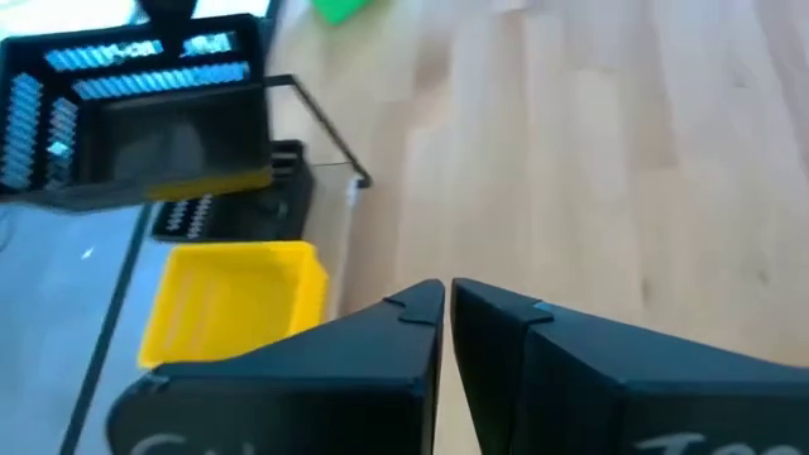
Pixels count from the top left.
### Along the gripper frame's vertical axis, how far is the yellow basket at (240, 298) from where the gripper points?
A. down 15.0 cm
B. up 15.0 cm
A

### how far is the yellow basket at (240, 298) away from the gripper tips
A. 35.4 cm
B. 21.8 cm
A

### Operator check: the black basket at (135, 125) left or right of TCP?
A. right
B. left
B

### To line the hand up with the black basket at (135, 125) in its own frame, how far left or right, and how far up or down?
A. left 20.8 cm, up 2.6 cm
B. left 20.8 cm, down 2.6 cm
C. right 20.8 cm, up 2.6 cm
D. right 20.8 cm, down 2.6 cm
A

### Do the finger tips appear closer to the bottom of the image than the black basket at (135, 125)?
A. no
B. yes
B

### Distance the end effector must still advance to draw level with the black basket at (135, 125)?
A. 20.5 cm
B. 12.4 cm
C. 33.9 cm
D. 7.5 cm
A

